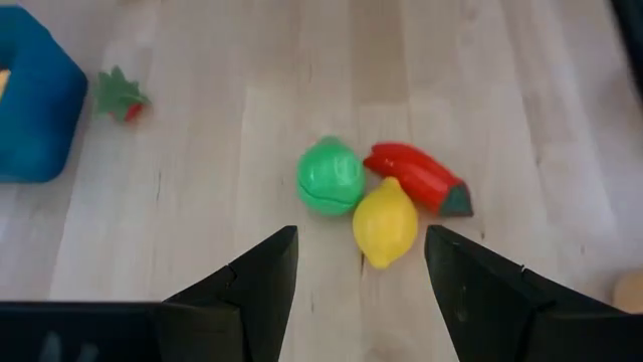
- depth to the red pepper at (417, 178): 22.7 cm
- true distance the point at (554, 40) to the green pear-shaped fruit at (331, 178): 24.5 cm
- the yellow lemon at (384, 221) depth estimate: 19.9 cm
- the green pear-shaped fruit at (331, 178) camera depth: 20.7 cm
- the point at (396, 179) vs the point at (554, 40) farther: the point at (554, 40)
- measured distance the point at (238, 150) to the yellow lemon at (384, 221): 13.4 cm
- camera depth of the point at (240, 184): 25.1 cm
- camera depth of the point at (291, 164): 25.6 cm
